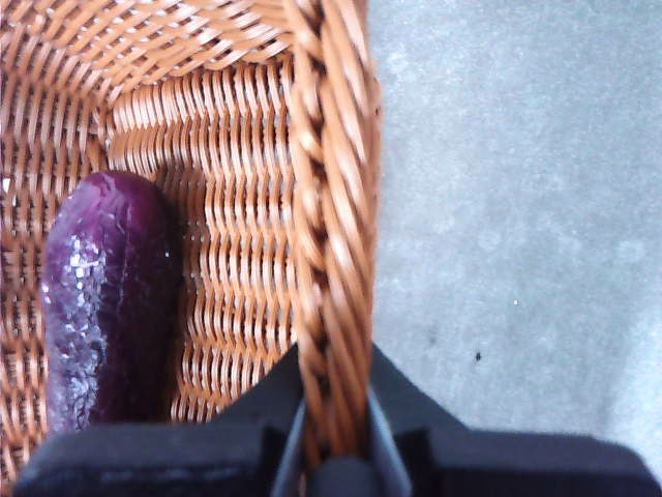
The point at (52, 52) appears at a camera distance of 8 inches.
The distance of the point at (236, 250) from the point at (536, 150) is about 6 inches.
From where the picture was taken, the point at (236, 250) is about 7 inches away.
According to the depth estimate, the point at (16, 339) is 9 inches from the camera.
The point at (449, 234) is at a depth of 10 inches.
